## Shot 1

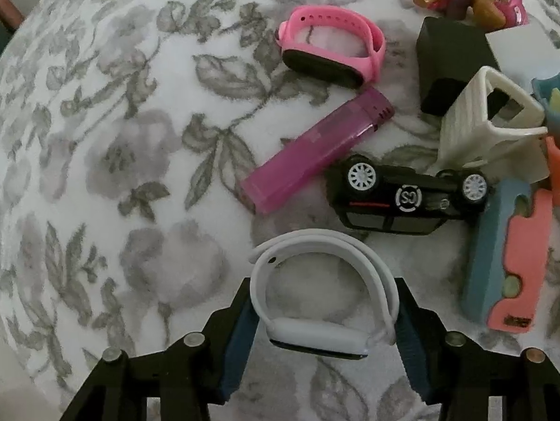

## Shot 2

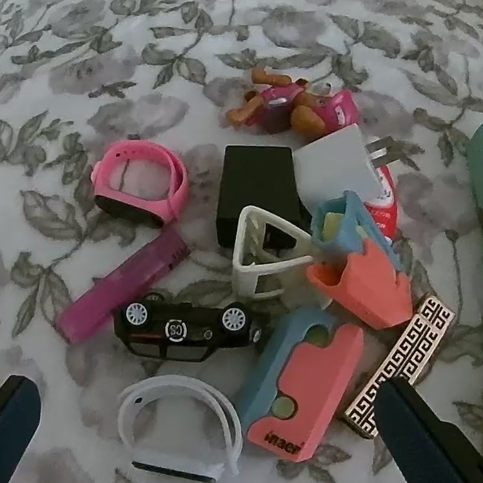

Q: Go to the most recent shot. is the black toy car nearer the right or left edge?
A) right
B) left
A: B
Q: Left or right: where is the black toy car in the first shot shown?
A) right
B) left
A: A
